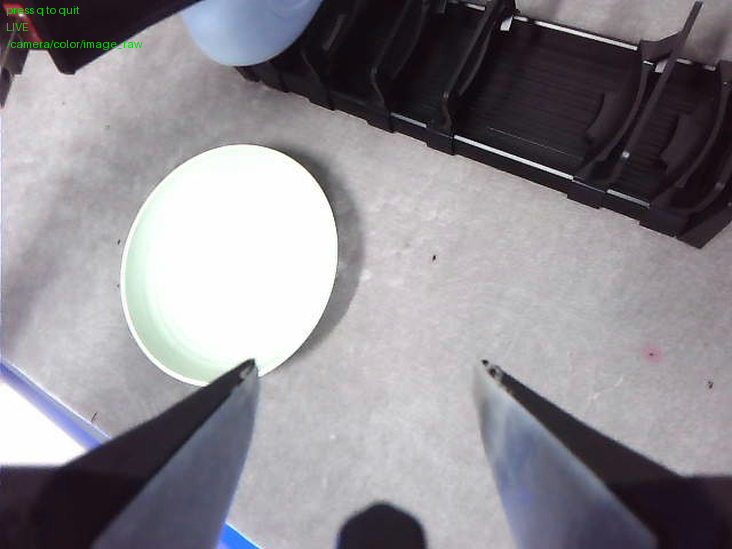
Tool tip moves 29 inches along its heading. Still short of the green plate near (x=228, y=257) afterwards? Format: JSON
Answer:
{"answer": false}
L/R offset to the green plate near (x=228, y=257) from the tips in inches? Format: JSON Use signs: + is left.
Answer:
{"left_in": 5.0}
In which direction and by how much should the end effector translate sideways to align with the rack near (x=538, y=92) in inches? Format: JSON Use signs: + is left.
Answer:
{"left_in": -4.8}
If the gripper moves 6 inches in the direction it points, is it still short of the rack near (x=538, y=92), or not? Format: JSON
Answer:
{"answer": true}
